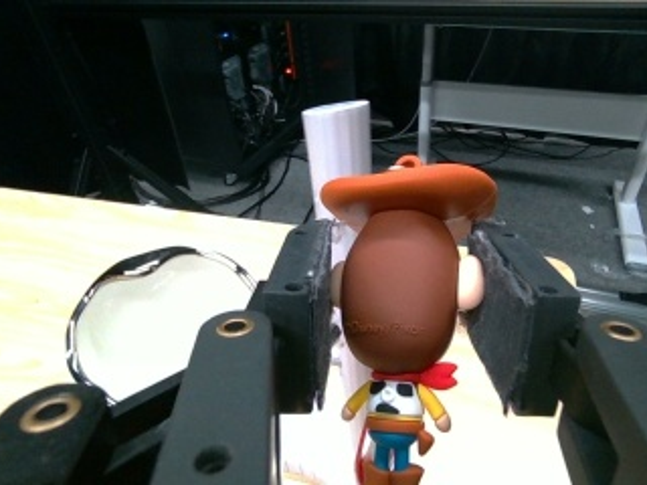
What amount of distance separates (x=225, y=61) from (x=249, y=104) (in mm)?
204

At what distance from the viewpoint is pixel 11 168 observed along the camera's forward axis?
1324 millimetres

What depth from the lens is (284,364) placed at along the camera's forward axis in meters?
0.075

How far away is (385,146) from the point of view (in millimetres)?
1998

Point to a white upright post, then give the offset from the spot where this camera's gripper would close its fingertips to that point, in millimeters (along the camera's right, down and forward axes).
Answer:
(336, 142), offset (-15, -36, 17)

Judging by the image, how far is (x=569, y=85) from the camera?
5.369 ft

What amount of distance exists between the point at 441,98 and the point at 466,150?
42.4 centimetres

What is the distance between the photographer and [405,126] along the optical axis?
6.612 feet

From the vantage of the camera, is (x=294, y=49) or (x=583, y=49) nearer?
(x=583, y=49)

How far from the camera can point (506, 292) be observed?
7.5 centimetres

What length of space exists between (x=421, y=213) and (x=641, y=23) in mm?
940

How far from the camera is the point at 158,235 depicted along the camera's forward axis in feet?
1.783

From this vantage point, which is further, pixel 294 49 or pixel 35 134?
pixel 294 49

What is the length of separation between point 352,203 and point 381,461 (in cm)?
4.6

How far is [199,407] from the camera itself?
5.4 centimetres

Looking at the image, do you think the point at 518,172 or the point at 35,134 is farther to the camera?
the point at 518,172

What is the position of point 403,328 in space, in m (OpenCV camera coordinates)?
(0.013, 0.014, 0.072)

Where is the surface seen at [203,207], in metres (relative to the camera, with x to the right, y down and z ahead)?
(-0.440, -0.131, 1.670)
